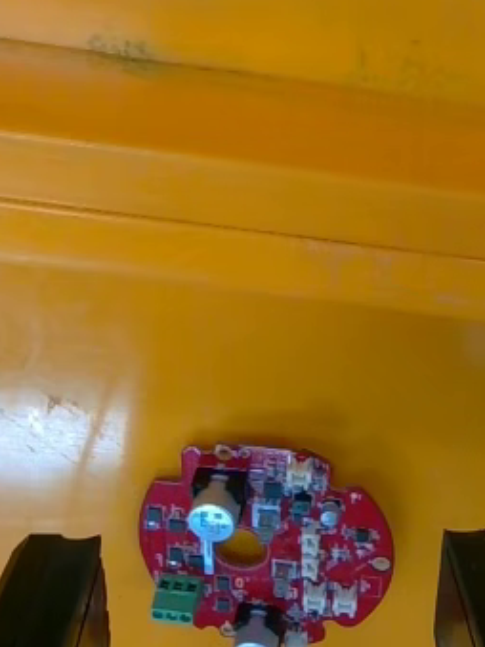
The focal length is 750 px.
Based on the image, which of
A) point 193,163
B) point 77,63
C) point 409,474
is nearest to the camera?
point 193,163

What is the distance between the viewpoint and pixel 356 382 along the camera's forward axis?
0.842ft

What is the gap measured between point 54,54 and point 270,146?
7.8 cm

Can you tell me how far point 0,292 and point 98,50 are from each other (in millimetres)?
84

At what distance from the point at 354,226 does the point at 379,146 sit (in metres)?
0.026

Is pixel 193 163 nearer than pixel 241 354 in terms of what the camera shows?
Yes

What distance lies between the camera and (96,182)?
0.154m

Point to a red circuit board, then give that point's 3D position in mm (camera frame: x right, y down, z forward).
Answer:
(266, 550), at (9, 79, 280)

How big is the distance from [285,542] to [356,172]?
0.162 m

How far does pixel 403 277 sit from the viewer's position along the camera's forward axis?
0.537 ft

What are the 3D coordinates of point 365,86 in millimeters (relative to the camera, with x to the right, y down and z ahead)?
(35, -67, 206)

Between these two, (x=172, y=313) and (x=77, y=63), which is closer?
(x=77, y=63)

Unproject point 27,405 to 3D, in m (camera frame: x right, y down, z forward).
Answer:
(-0.072, 0.027, 0.262)

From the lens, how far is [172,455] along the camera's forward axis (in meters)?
0.272

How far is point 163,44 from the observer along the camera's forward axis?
0.201 metres

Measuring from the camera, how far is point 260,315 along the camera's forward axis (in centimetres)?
24.3

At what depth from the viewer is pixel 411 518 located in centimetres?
28.7

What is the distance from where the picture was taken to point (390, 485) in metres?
0.279
